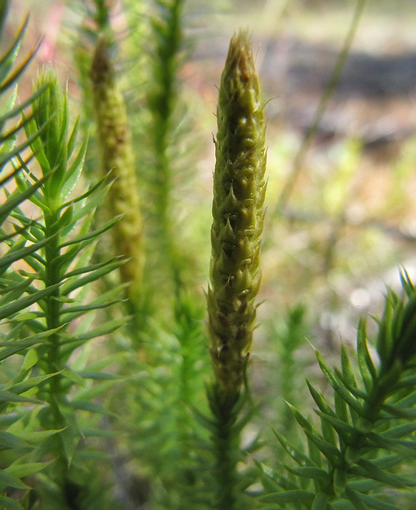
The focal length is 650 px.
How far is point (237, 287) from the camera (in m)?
0.056
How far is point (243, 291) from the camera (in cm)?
5.7
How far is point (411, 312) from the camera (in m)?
0.051
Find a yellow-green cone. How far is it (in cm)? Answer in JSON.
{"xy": [236, 214], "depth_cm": 5.4}
